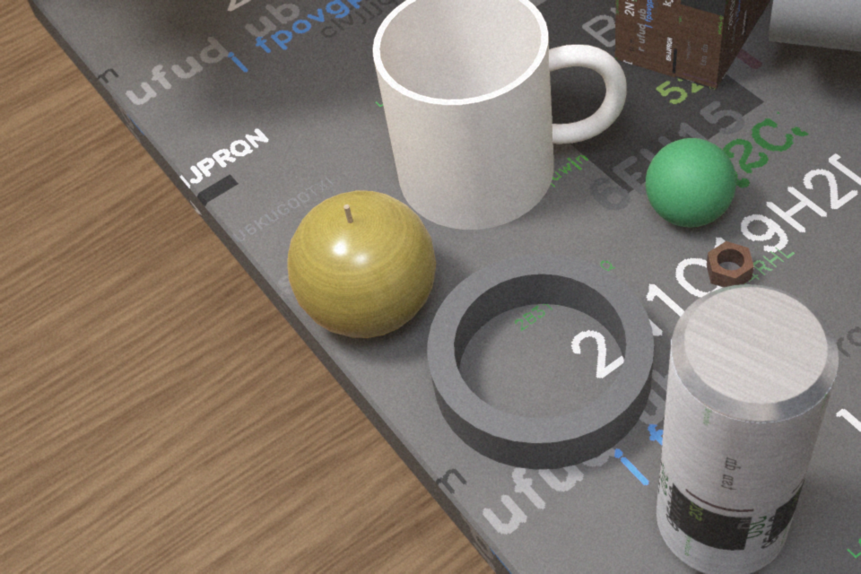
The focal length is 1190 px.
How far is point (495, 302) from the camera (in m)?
0.56
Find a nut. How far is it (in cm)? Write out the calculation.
Position in the image: (729, 256)
Edges: (708, 269), (750, 258)
Size in the image = sqrt((750 - 708)^2 + (269 - 258)^2) = 43 px
Real size ≈ 2.1 cm
Distance = focal length * real size / size in the image = 1190 * 2.1 / 43 = 58.1 cm
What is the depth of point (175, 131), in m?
0.66
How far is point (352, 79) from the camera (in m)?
0.67
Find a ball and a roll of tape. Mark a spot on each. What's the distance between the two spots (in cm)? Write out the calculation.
Ball: pixel (691, 182), depth ≈ 55.1 cm
Roll of tape: pixel (533, 289), depth ≈ 55.7 cm
Difference across the image ≈ 8.8 cm
Depth difference = 55.7 - 55.1 = 0.6 cm
Total distance = sqrt(difference across the image^2 + depth difference^2) = sqrt(8.8^2 + 0.6^2) = 8.8 cm
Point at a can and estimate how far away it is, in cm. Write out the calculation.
Position in the image: (741, 424)
Edges: (664, 423), (816, 437)
Size in the image = sqrt((816 - 664)^2 + (437 - 423)^2) = 153 px
Real size ≈ 5.2 cm
Distance = focal length * real size / size in the image = 1190 * 5.2 / 153 = 40.4 cm
